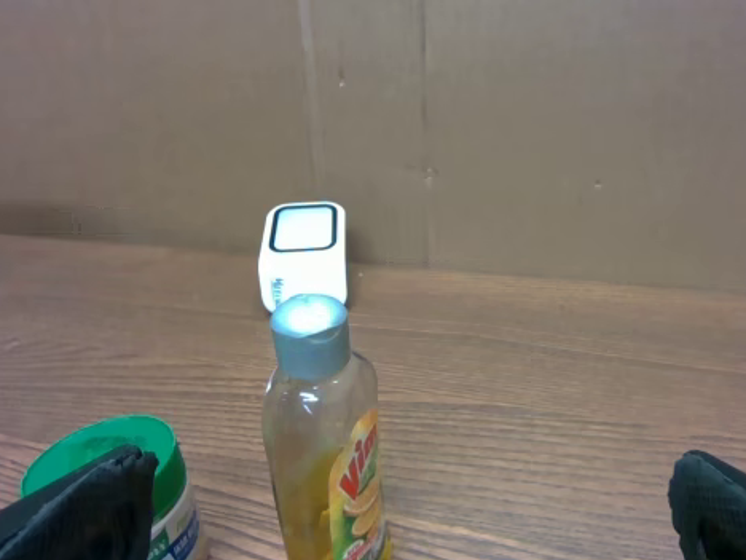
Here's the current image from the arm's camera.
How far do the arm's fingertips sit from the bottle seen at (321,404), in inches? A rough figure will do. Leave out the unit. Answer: 5
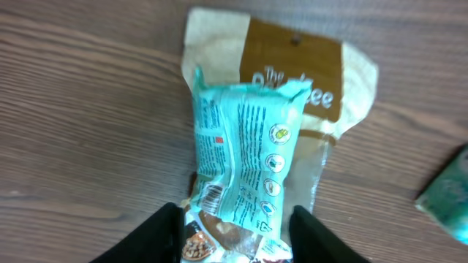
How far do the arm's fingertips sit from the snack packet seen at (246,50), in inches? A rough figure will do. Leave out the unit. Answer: 5
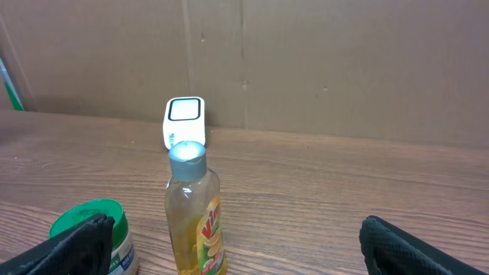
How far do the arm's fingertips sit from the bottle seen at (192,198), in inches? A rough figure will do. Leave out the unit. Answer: 5
